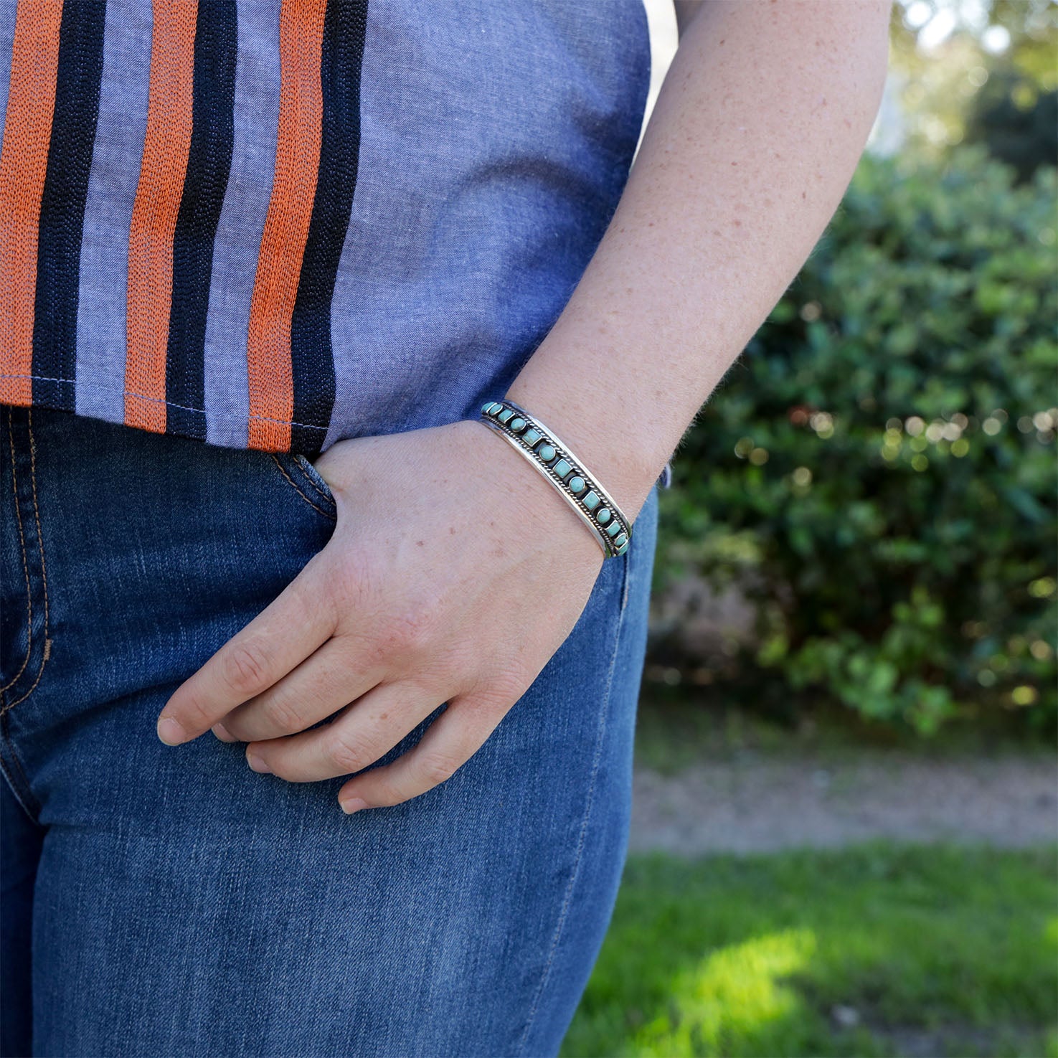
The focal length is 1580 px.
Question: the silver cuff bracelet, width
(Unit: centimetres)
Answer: 1.1 cm

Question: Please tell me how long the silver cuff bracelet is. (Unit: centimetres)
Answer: close to 5.9 cm

